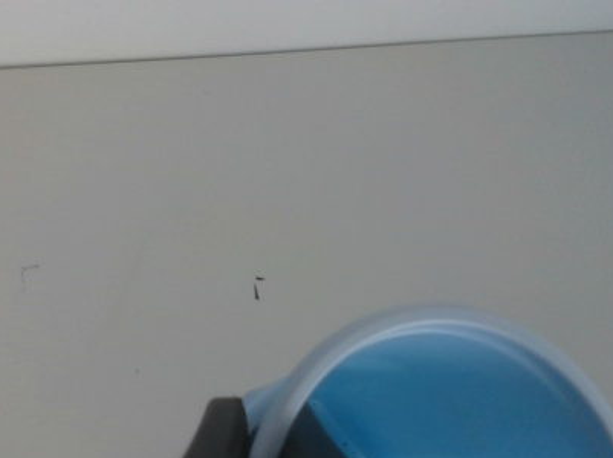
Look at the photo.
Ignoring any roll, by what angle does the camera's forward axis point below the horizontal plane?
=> approx. 59°
